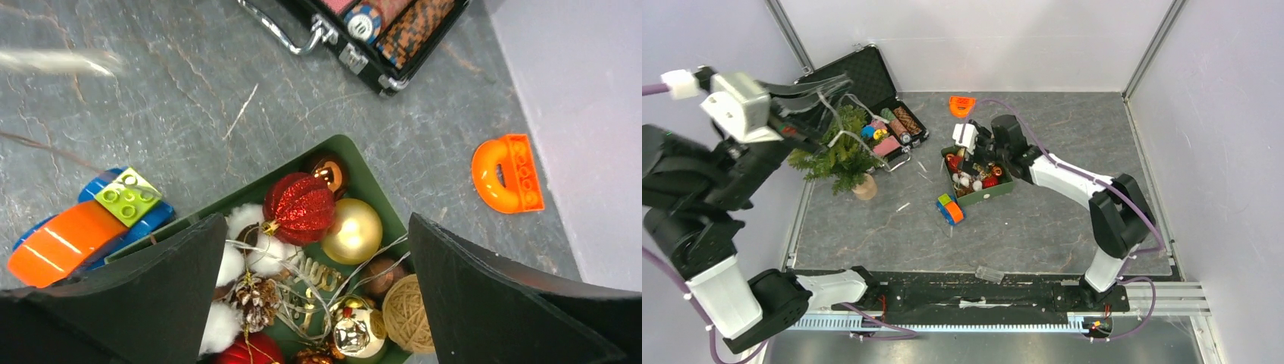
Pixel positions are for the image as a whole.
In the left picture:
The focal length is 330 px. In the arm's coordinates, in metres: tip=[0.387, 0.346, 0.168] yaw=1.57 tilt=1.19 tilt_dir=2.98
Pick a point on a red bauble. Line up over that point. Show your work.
Red bauble: pixel (299, 207)
Spot straight below the gripper: (266, 241)
Gap right in the image ≈ 0.017 m
Gap up in the image ≈ 0.022 m
Image right, in the arm's axes = (cos(yaw), sin(yaw)) = (cos(1.57), sin(1.57)) = (0.001, 1.000)
Image up, in the arm's axes = (-sin(yaw), cos(yaw)) = (-1.000, 0.001)
Move = gap right × image right + gap up × image up = 0.017 × (0.001, 1.000) + 0.022 × (-1.000, 0.001) = (-0.022, 0.017) m
New position = tip + move = (0.387, 0.346) + (-0.022, 0.017) = (0.365, 0.363) m
Length of the move = √((-0.022)² + 0.017²) = 0.028 m
Already lined up (within 0.02 m)? 0.028 ≥ 0.02, so no
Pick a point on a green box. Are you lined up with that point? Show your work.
Green box: pixel (347, 151)
Spot straight below the gripper: (266, 241)
Gap right in the image ≈ 0.068 m
Gap up in the image ≈ 0.080 m
Image right, in the arm's axes = (cos(yaw), sin(yaw)) = (cos(1.57), sin(1.57)) = (0.001, 1.000)
Image up, in the arm's axes = (-sin(yaw), cos(yaw)) = (-1.000, 0.001)
Move = gap right × image right + gap up × image up = 0.068 × (0.001, 1.000) + 0.080 × (-1.000, 0.001) = (-0.080, 0.068) m
New position = tip + move = (0.387, 0.346) + (-0.080, 0.068) = (0.307, 0.414) m
Length of the move = √((-0.080)² + 0.068²) = 0.105 m
Lined up (within 0.02 m)? 0.105 ≥ 0.02, so no
